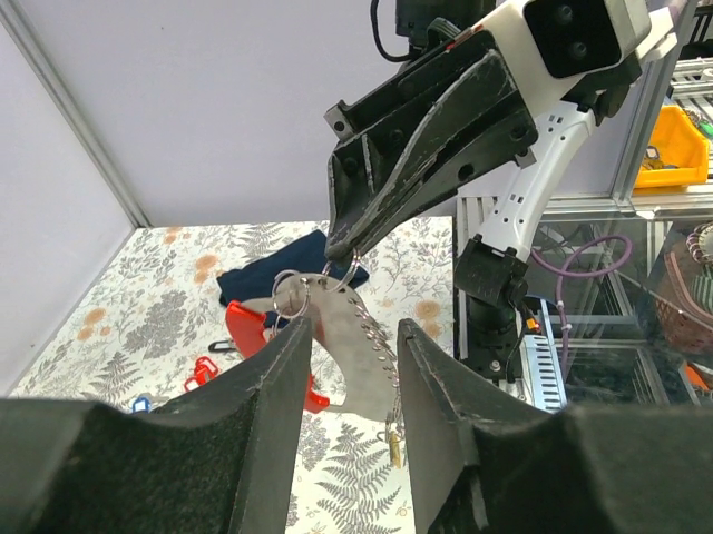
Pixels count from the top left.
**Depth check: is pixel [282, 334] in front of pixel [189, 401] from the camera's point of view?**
No

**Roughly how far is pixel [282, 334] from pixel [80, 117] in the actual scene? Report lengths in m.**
0.949

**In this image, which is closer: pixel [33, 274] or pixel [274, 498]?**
pixel [274, 498]

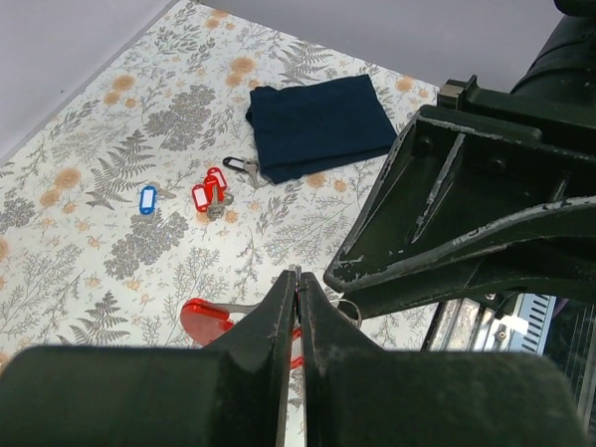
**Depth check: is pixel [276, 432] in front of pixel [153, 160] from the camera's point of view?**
Yes

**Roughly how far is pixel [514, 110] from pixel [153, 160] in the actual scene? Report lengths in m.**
0.580

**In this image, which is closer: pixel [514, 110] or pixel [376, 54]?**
pixel [514, 110]

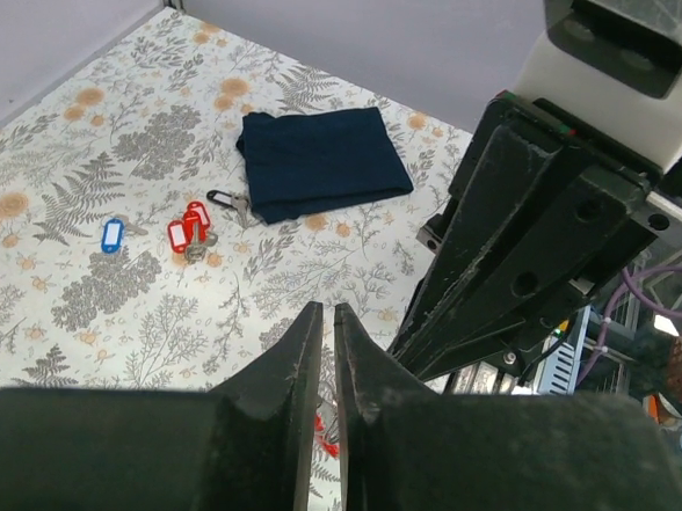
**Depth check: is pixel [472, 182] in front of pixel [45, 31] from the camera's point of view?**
Yes

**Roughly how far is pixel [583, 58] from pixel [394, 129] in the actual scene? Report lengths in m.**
0.601

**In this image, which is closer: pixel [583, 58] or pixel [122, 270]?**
pixel [583, 58]

